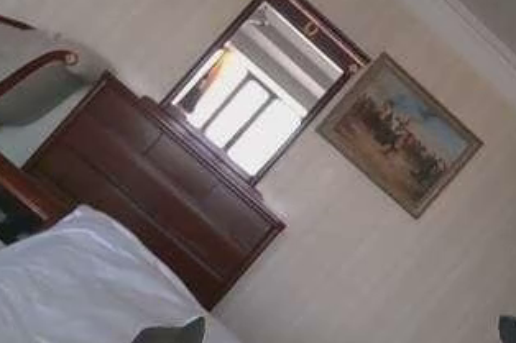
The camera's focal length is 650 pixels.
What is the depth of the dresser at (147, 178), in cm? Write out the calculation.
True size ≈ 114.0 cm
Edges: (67, 117), (254, 260)
Size in the image = √((254 − 67)² + (260 − 117)²) = 235 px
Depth = focal length × true size ÷ size in the image = 650 × 114.0 ÷ 235 = 315.3 cm
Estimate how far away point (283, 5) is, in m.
3.609
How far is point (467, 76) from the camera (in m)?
3.815
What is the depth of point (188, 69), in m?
3.604
